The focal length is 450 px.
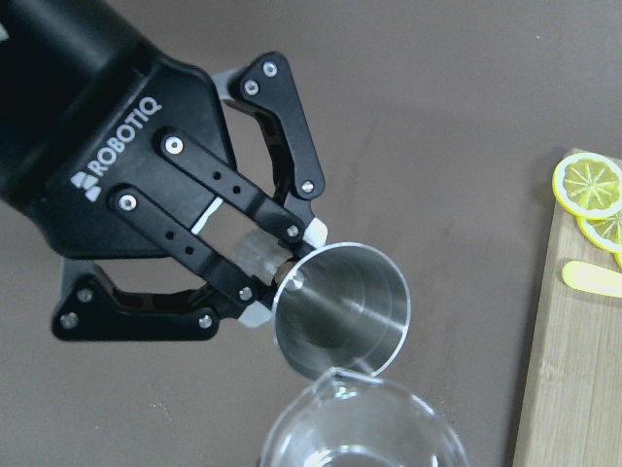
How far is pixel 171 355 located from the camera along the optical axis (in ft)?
1.16

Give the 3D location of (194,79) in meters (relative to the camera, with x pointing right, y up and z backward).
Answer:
(-0.040, 0.052, -0.154)

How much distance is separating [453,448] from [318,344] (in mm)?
233

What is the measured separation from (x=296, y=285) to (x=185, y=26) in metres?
0.35

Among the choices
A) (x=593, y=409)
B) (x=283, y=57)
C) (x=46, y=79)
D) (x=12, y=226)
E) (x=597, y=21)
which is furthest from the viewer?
(x=597, y=21)

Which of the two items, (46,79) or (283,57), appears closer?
(46,79)

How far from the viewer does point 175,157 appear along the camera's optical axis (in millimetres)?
153

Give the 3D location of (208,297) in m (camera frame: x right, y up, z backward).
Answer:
(-0.040, -0.025, -0.173)

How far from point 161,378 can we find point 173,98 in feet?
0.86

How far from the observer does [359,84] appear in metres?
0.41

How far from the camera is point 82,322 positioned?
0.505 feet

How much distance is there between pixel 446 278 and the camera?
1.204ft

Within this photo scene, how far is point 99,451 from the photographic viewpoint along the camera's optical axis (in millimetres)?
335

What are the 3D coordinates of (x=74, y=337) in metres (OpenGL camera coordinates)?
(-0.081, -0.036, -0.153)

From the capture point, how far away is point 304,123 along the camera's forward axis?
0.556ft

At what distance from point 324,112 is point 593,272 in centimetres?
25.4

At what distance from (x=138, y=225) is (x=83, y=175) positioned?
23 millimetres

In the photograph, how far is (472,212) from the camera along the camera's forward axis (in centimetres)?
38.1

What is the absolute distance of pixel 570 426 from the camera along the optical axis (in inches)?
12.71

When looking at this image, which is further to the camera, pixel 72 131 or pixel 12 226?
pixel 12 226

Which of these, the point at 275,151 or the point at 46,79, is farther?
the point at 275,151

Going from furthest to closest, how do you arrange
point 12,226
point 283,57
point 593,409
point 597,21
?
point 597,21
point 12,226
point 593,409
point 283,57

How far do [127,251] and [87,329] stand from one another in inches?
1.17
